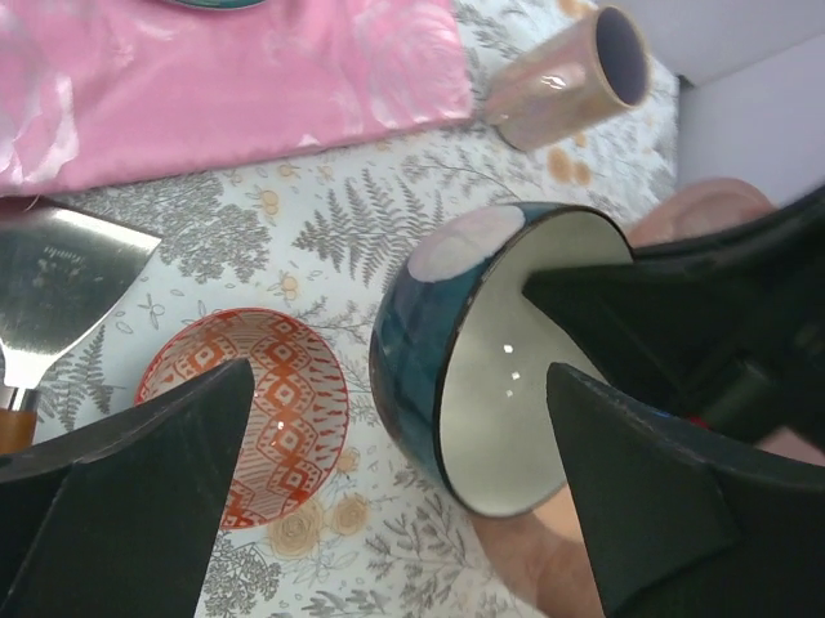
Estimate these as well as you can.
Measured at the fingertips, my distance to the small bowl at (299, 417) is 7.5in.
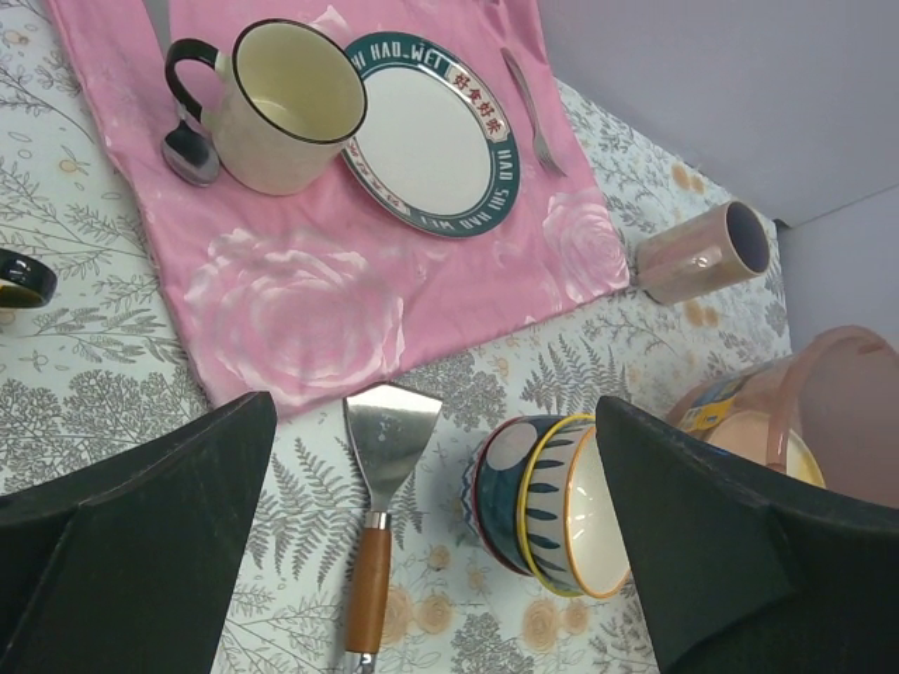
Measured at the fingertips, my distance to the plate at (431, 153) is 15.8in.
